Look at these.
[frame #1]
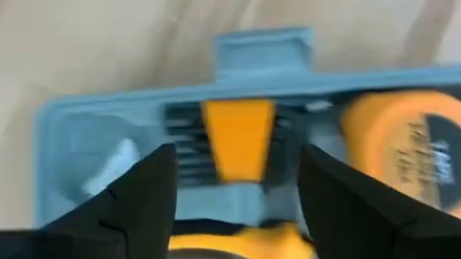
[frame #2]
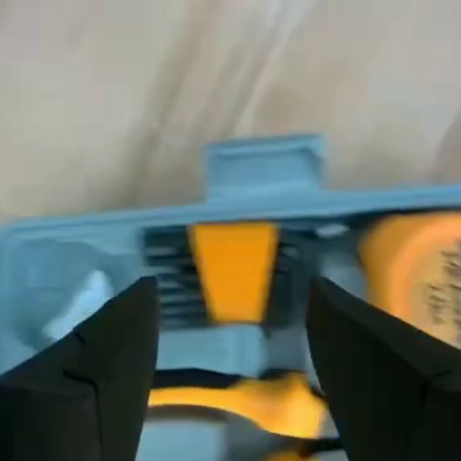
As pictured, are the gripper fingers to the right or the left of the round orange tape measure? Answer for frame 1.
left
